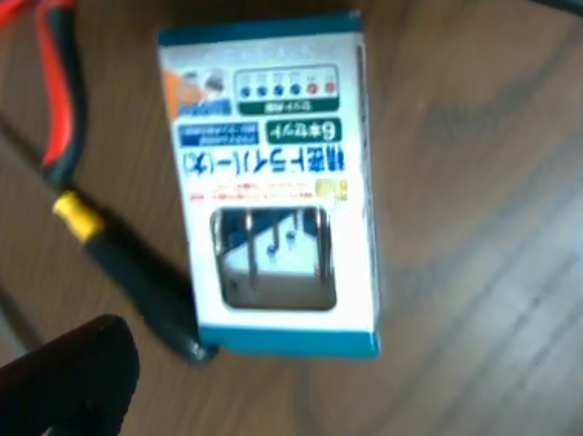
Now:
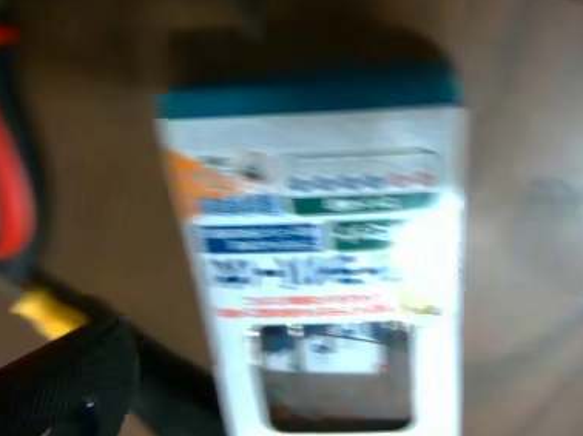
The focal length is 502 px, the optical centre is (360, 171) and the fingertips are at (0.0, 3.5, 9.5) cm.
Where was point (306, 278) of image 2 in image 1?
[249, 167]
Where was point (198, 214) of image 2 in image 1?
[178, 117]
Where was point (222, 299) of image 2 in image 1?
[192, 185]
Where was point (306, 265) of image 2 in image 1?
[249, 156]
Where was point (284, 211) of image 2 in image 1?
[235, 113]
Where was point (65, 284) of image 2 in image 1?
[90, 195]
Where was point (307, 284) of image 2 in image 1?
[250, 172]
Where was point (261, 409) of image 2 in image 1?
[217, 285]
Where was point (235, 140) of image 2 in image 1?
[204, 60]
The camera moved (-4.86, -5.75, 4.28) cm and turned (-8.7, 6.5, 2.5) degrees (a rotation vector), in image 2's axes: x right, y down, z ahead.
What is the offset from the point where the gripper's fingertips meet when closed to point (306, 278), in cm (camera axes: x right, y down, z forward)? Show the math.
Match in image 1: (249, 167)
Lens distortion: small
With the camera's turn undone = (249, 167) rotated by (8.7, -6.5, -2.5) degrees = (184, 95)
Disparity in y = 95 - 278 = -183 px
Pixels from centre = 95 - 171 = -76 px
Depth = (focal length * move down - pixels from centre * move ahead) / disparity = (502 * (-5.75) - (-76) * 4.28) / (-183) = (-2886.5 - (-325.28)) / (-183) = -2561.22 / (-183) = 14.0 cm
Right of the camera = (x - centre x) * depth / focal length = (306 - 360) * 14.0 / 502 = -1.5 cm
Down from the camera = (y - centre y) * depth / focal length = (278 - 171) * 14.0 / 502 = 3.0 cm
From the fingertips = (right, down, depth) - fingertips = (-1.5, 3.0, 14.0) - (0.0, 3.5, 9.5) = (-1.5, -0.5, 4.5) cm
Is that point where the fingertips would close? no
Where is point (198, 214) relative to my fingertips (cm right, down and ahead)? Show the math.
Match in image 1: (178, 117)
Lens distortion: small
With the camera's turn undone = (178, 117) rotated by (8.7, -6.5, -2.5) degrees = (100, 43)
Disparity in y = 43 - 214 = -171 px
Pixels from centre = 43 - 171 = -128 px
Depth = (focal length * move down - pixels from centre * move ahead) / disparity = (502 * (-5.75) - (-128) * 4.28) / (-171) = (-2886.5 - (-547.84)) / (-171) = -2338.66 / (-171) = 13.7 cm
Right of the camera = (x - centre x) * depth / focal length = (198 - 360) * 13.7 / 502 = -4.4 cm
Down from the camera = (y - centre y) * depth / focal length = (214 - 171) * 13.7 / 502 = 1.2 cm
From the fingertips = (right, down, depth) - fingertips = (-4.4, 1.2, 13.7) - (0.0, 3.5, 9.5) = (-4.4, -2.3, 4.2) cm
Is that point where the fingertips would close? no
